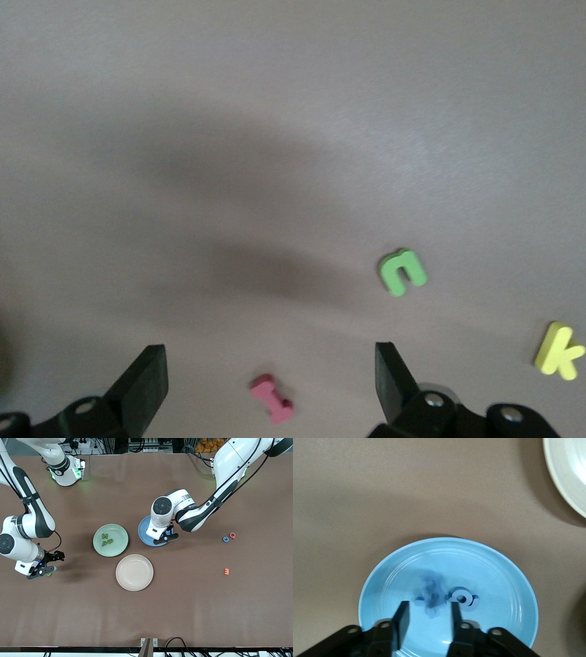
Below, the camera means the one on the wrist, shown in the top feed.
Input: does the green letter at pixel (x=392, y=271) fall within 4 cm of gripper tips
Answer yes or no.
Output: no
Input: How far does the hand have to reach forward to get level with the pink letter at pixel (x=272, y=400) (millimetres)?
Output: 63 mm
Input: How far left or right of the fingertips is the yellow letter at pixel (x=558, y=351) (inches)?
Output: 6.9 in to the right
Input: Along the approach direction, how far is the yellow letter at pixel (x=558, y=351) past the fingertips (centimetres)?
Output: 5.1 cm
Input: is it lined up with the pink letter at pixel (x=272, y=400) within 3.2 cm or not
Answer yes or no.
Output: no
